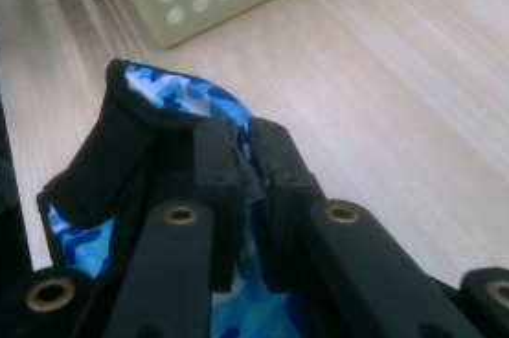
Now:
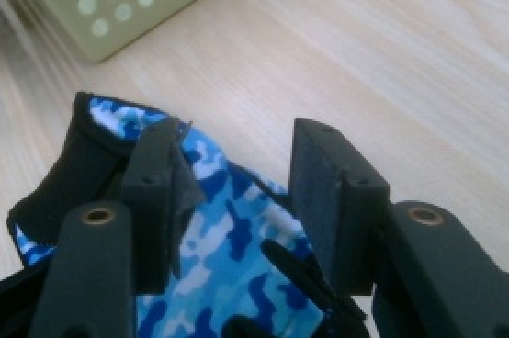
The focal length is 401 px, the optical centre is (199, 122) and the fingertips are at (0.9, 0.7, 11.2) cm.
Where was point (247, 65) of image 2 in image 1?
[318, 76]
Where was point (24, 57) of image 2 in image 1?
[92, 30]
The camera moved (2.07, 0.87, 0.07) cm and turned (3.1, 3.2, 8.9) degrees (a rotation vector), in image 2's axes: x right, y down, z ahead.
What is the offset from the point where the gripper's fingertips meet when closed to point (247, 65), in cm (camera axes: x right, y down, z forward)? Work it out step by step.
In image 1: (318, 76)
Lens distortion: small
Without the rotation = (318, 76) rotated by (-3.1, -3.2, -8.9) degrees = (287, 83)
Shift in x = 287 - 247 = 40 px
Pixels from centre = 287 - 199 = 88 px
Depth = (focal length * move right - pixels from centre * move ahead) / shift = (401 * 2.07 - 88 * 0.07) / 40 = (830.07 - 6.16) / 40 = 823.91 / 40 = 20.6 cm
Right of the camera = (x - centre x) * depth / focal length = (247 - 199) * 20.6 / 401 = 2.5 cm
Down from the camera = (y - centre y) * depth / focal length = (65 - 122) * 20.6 / 401 = -2.9 cm
Offset = (right, down, depth) - fingertips = (2.5, -2.9, 20.6) - (0.9, 0.7, 11.2) = (1.6, -3.6, 9.4) cm
Between the fingers? no
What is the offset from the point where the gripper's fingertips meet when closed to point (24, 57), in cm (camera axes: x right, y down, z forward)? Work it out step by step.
In image 1: (92, 30)
Lens distortion: small
Without the rotation = (92, 30) rotated by (-3.1, -3.2, -8.9) degrees = (57, 71)
Shift in x = 57 - 24 = 33 px
Pixels from centre = 57 - 199 = -142 px
Depth = (focal length * move right - pixels from centre * move ahead) / shift = (401 * 2.07 - (-142) * 0.07) / 33 = (830.07 - (-9.94)) / 33 = 840.01 / 33 = 25.5 cm
Right of the camera = (x - centre x) * depth / focal length = (24 - 199) * 25.5 / 401 = -11.1 cm
Down from the camera = (y - centre y) * depth / focal length = (57 - 122) * 25.5 / 401 = -4.1 cm
Offset = (right, down, depth) - fingertips = (-11.1, -4.1, 25.5) - (0.9, 0.7, 11.2) = (-12.0, -4.8, 14.3) cm
Between the fingers? no
